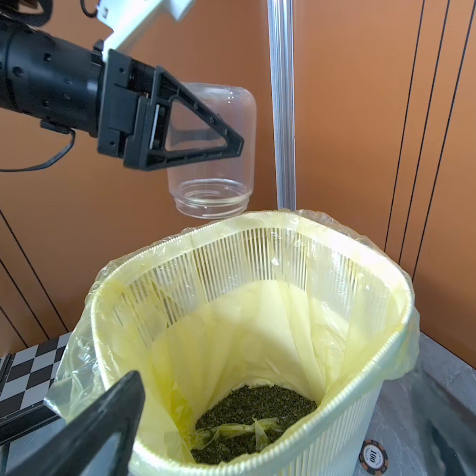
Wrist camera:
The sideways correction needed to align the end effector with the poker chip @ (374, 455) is 14.0 cm right.
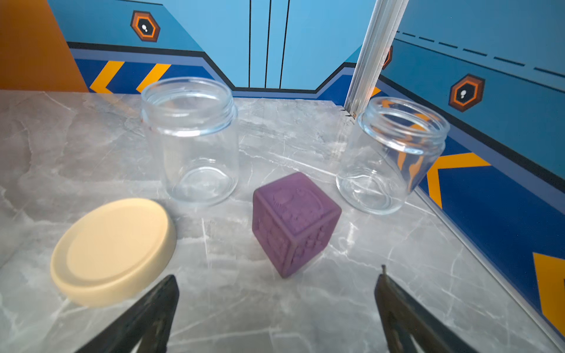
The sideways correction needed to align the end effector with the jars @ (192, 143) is 7.2 cm left.
